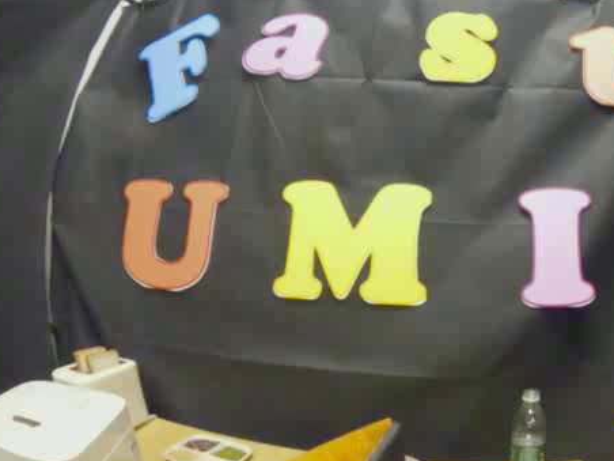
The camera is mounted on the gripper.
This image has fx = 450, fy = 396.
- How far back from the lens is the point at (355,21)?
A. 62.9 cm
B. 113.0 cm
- B
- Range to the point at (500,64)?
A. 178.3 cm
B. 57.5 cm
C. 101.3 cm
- C
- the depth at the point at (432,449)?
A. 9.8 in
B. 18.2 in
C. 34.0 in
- C
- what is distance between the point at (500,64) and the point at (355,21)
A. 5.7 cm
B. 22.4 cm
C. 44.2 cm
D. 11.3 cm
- C
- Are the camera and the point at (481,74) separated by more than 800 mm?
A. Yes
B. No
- A
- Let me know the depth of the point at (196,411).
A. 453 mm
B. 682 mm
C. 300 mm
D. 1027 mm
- D
